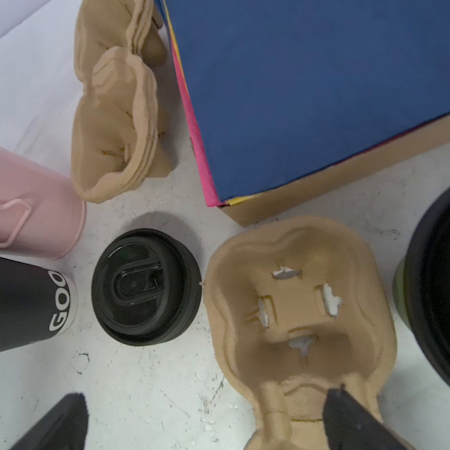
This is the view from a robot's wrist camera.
Left/right direction to push the loose black lid to the navy napkin at [309, 81]: right.
For the navy napkin at [309, 81] versus the loose black lid in the camera frame, the vertical direction is up.
Side of the gripper the brown two-cup carrier is on (as seen in the image): right
In image terms, the vertical direction the navy napkin at [309, 81] must move to reach the brown two-cup carrier is down.
